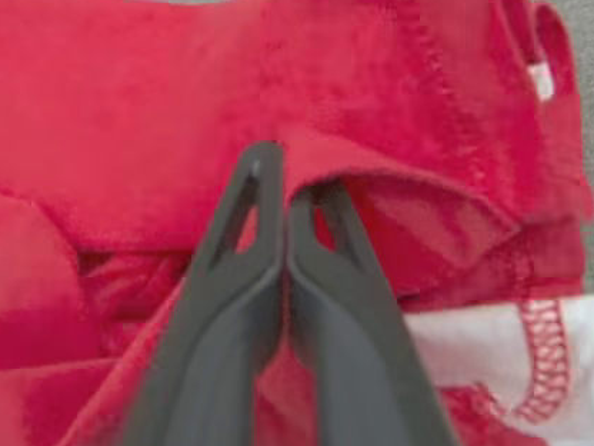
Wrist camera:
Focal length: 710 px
(1) Compute the depth of pixel [79, 329] in camera coordinates. Round it.
Solution: About 6 in.
(2) Give me the depth of pixel [74, 116]. Round it.
Solution: About 7 in.
(3) What is the depth value of pixel [3, 102]? Round it.
Solution: About 8 in.
(4) Which is farther away in this picture, pixel [70, 217] or pixel [29, 47]?
Solution: Pixel [29, 47].
